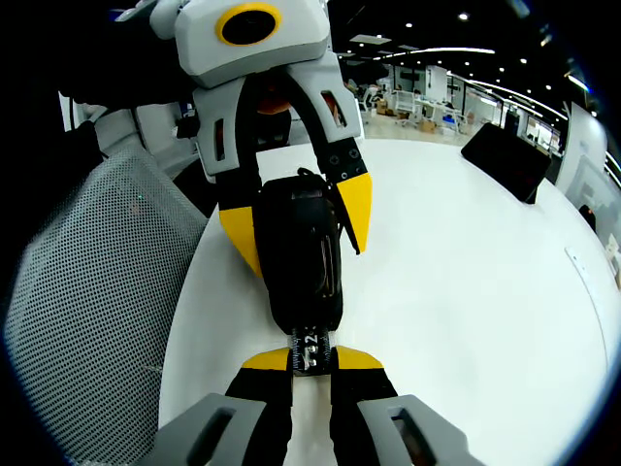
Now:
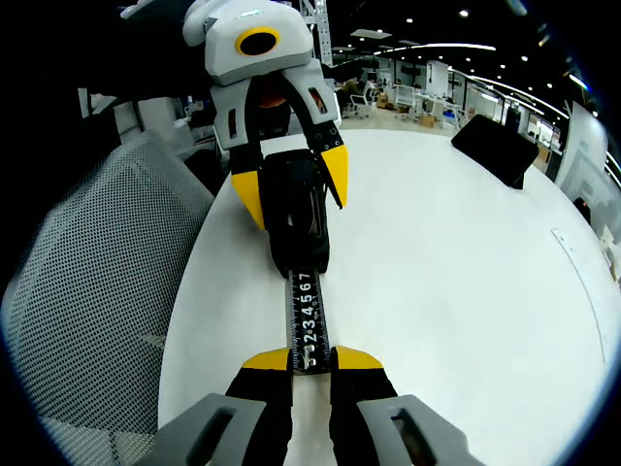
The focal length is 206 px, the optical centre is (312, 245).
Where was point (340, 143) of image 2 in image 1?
[362, 170]
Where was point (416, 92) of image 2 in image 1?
[416, 98]
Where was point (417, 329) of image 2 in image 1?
[438, 388]
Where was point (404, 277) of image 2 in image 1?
[426, 328]
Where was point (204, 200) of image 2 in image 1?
[196, 223]
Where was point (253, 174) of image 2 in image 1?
[247, 210]
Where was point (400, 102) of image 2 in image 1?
[400, 108]
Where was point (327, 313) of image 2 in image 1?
hidden
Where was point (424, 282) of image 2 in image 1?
[447, 333]
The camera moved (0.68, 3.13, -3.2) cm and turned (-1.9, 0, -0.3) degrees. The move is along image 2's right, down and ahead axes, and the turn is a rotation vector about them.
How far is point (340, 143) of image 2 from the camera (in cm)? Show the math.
Match in image 1: (362, 170)
Lens distortion: too large to triangulate
Depth by eye ≈ 14.2 cm
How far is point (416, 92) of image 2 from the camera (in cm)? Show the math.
Match in image 1: (416, 98)
Lens distortion: too large to triangulate
Depth by eye ≈ 232.6 cm
